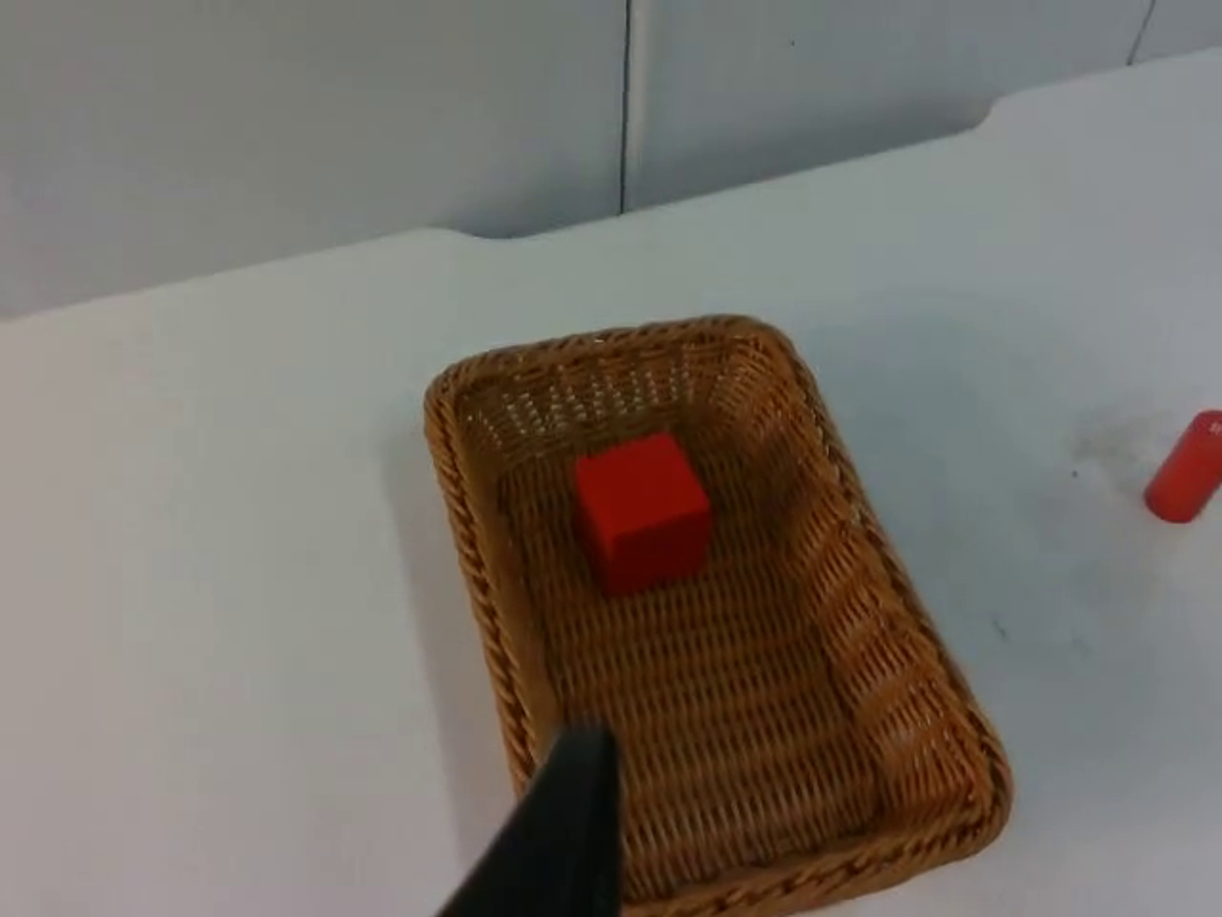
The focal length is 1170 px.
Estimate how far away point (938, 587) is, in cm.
57.7
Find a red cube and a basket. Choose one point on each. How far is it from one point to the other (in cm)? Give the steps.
Red cube: pixel (642, 505), depth ~ 51.6 cm
Basket: pixel (816, 759), depth ~ 50.3 cm
Difference across the image ~ 13.1 cm
Depth difference = 51.6 - 50.3 = 1.3 cm
Straight-line distance = sqrt(difference across the image**2 + depth difference**2) = sqrt(13.1**2 + 1.3**2) = 13.2 cm
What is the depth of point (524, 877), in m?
0.115
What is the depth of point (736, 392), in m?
0.601
